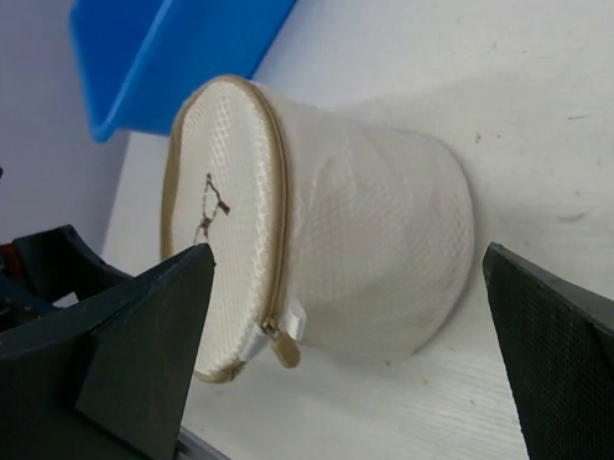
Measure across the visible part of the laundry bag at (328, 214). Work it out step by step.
True size ≈ 19.5 cm
Edges: (161, 236), (470, 197)
Size in pixels = √((470 − 161)² + (236 − 197)²) = 311 px
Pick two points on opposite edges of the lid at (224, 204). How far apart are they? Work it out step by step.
True size ≈ 15.2 cm
Edges: (224, 77), (224, 380)
Size in pixels = 380 − 77 = 303 px
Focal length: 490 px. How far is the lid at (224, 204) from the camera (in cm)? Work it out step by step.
Depth = focal length × true size ÷ size in pixels = 490 × 15.2 ÷ 303 = 24.6 cm
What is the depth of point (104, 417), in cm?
8.5
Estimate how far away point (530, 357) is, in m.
0.11
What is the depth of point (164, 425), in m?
0.11
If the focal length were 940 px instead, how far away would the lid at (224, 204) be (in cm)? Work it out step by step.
Depth = focal length × true size ÷ size in pixels = 940 × 15.2 ÷ 303 = 47.2 cm
